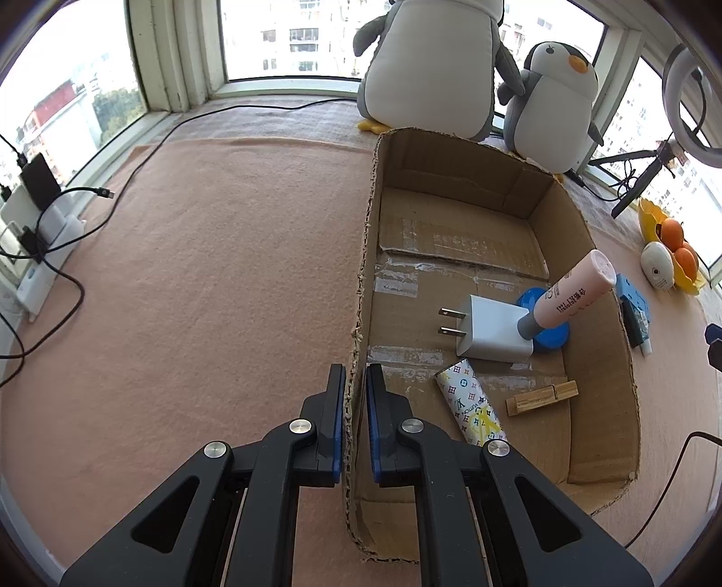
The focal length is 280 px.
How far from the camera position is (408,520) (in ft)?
0.370

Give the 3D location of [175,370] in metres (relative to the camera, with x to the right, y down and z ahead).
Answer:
(-0.116, 0.045, 0.147)

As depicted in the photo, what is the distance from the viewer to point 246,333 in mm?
164

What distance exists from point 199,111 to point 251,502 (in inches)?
21.05

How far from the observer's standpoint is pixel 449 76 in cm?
22.5

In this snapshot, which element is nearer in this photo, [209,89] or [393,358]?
[393,358]

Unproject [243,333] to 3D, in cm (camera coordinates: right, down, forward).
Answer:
(-7.1, 2.1, 16.4)

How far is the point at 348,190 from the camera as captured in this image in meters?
0.237

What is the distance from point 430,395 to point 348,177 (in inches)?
8.03

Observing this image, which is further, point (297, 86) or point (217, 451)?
point (297, 86)

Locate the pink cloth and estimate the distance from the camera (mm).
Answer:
[203, 271], 184 mm

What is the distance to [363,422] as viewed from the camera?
0.447ft

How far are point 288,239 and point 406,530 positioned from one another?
21.0 cm

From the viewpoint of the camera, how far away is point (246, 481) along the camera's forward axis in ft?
0.206

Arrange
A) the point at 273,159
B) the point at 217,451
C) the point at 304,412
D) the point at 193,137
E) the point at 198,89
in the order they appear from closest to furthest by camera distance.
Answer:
the point at 217,451
the point at 304,412
the point at 273,159
the point at 193,137
the point at 198,89

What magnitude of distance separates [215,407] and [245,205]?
16.7cm

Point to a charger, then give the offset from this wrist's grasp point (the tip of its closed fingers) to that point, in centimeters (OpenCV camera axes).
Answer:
(492, 329), offset (8.0, -1.8, 1.8)

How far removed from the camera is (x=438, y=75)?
22.6 centimetres

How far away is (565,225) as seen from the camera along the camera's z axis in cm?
18.1
